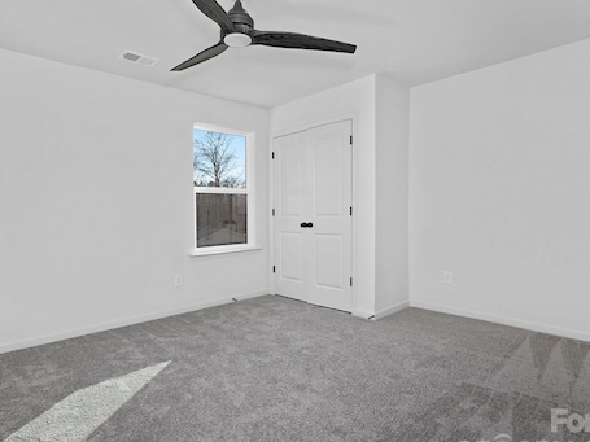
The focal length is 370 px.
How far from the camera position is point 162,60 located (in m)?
3.22

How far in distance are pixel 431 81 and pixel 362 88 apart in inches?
32.5

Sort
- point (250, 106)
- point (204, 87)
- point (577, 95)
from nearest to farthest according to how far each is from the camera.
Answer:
point (577, 95), point (204, 87), point (250, 106)

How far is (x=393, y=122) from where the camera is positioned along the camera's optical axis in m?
4.17

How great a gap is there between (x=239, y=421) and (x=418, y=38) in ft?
10.1

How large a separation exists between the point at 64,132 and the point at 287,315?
2.87 metres

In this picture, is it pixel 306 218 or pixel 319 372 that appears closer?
pixel 319 372

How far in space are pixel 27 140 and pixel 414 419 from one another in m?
3.58

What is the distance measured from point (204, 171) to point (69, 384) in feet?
8.91

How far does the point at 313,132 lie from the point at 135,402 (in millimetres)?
3351

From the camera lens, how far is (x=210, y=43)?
2949 mm

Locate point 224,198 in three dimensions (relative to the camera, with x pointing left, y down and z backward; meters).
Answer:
(0.93, -0.29, -4.72)

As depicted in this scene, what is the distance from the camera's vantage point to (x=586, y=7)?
269 centimetres

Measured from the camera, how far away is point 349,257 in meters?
4.17

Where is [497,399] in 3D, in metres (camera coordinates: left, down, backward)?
(-1.20, 1.07, -2.34)

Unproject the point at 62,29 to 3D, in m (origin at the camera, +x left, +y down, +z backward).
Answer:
(1.76, -1.45, -2.60)

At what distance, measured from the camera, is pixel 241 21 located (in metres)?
2.12

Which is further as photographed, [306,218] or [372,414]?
[306,218]

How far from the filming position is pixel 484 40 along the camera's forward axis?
10.3 ft

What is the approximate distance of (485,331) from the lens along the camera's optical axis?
141 inches

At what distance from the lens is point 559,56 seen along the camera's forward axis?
337 centimetres

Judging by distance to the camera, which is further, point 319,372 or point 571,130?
point 571,130

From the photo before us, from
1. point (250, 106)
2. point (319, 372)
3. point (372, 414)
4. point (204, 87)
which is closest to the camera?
point (372, 414)
